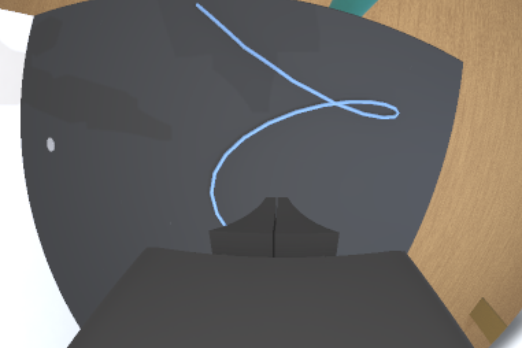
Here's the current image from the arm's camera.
[request] Project the fingertip-to-surface at (398, 160) vector onto the approach axis: how long is it? (in mm) Leave out the unit.
[reply] 82
[request] How far away along the pointing direction is the surface at (199, 204) from the gripper fingertips? (in mm) Leave out the unit.
[reply] 82
[request] To grab the surface at (398, 160), do I steer left or right?
[reply] right
[request] In the eye-in-hand camera, how far vertically is the surface at (398, 160) from the gripper's approach line? (in mm) Leave out the unit. Positive means down.
[reply] -8
[request] How far must the fingertips go to be at the surface at (311, 178)? (in mm) Leave out the unit.
[reply] 88
